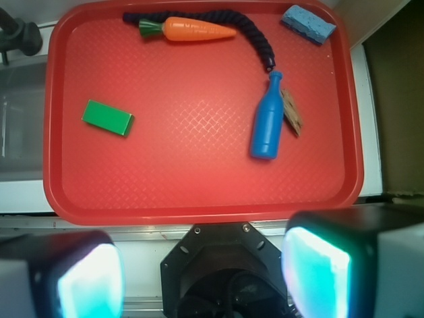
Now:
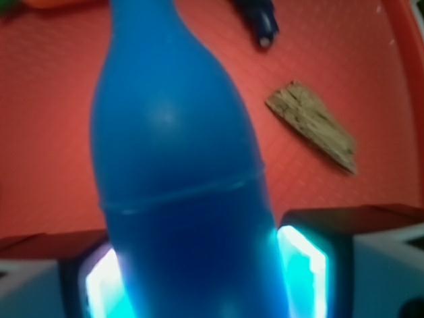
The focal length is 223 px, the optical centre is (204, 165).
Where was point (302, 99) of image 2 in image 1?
[282, 95]
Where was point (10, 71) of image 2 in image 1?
[149, 66]
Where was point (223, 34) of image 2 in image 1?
[250, 64]
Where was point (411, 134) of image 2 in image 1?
[338, 118]
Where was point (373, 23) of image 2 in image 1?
[322, 64]
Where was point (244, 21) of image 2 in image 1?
[260, 59]
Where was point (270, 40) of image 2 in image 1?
[271, 68]
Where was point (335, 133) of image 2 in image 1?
[296, 111]
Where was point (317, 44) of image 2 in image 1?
[293, 72]
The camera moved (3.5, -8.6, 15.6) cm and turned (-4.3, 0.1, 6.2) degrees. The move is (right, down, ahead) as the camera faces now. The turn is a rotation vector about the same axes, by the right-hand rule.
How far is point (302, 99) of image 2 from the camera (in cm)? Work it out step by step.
In image 1: (282, 95)
Lens distortion: small
With the camera's turn undone = (282, 95) rotated by (4.3, -0.1, -6.2) degrees = (275, 68)
Disparity in y = 68 - 99 = -31 px
Pixels from centre = 68 - 165 = -97 px
Depth = (focal length * move down - pixels from centre * move ahead) / disparity = (223 * (-8.6) - (-97) * 15.6) / (-31) = (-1917.8 - (-1513.2)) / (-31) = -404.6 / (-31) = 13.1 cm
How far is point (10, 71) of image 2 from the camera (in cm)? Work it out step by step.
In image 1: (149, 66)
Lens distortion: too large to triangulate
Depth by eye ≈ 13.0 cm
